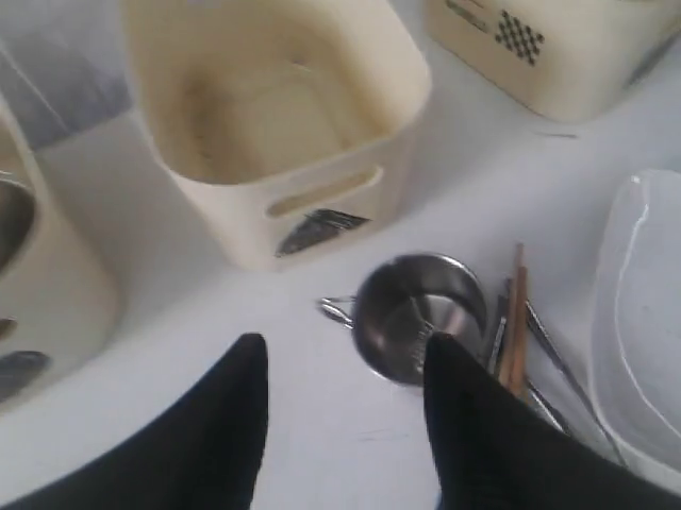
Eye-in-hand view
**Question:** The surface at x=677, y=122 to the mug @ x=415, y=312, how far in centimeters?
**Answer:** Around 30.7 cm.

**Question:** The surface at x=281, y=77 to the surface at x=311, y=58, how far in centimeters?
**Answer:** Around 3.4 cm.

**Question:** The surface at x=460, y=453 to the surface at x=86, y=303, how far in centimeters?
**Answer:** Around 31.5 cm.

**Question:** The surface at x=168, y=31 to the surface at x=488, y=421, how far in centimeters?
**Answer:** Around 42.5 cm.

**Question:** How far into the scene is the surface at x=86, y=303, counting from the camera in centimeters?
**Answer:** Around 34.4 cm.

